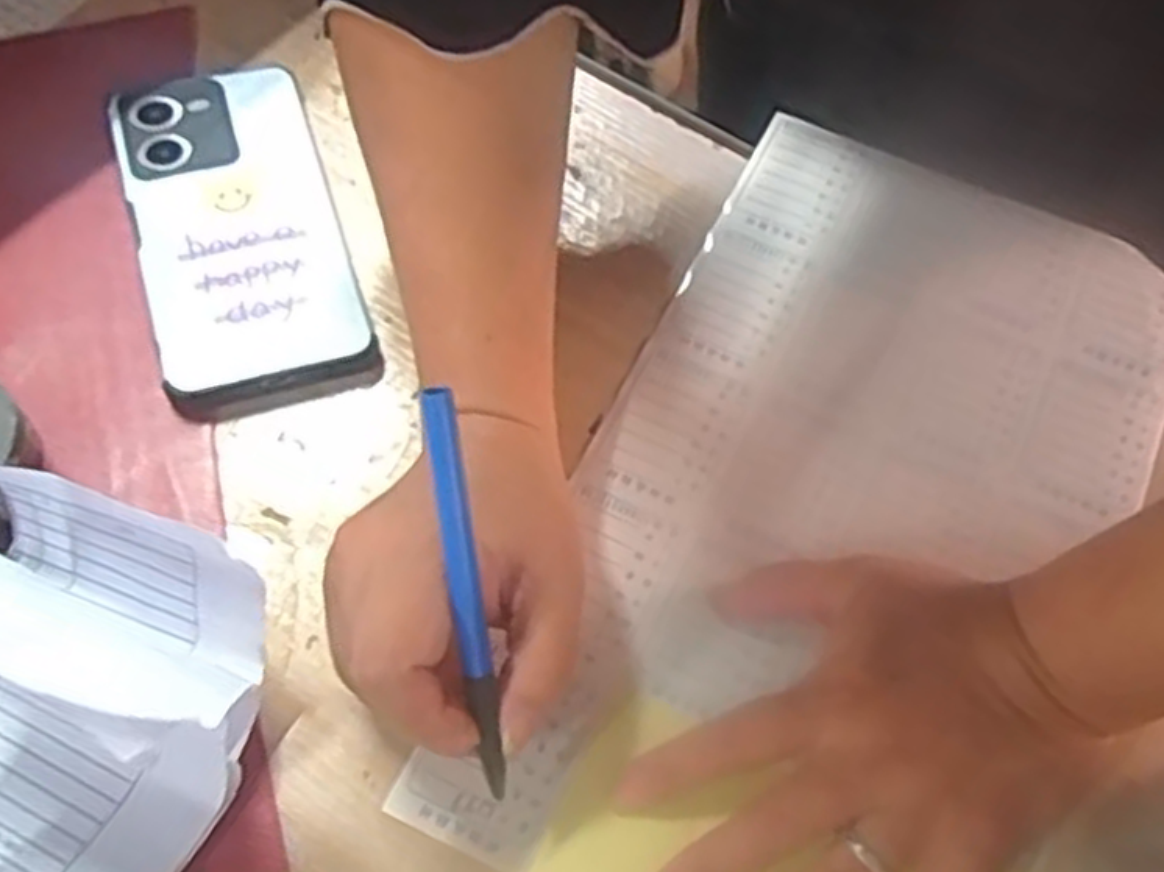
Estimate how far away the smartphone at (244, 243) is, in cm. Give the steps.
Opposite edges: (193, 75), (278, 406)
Physical size across the view ~ 14.0 cm
Apparent size = sqrt((278 - 193)**2 + (406 - 75)**2) = 342 px
Focal length ~ 1050 px
Depth = focal length * physical size / apparent size = 1050 * 14.0 / 342 = 43.0 cm
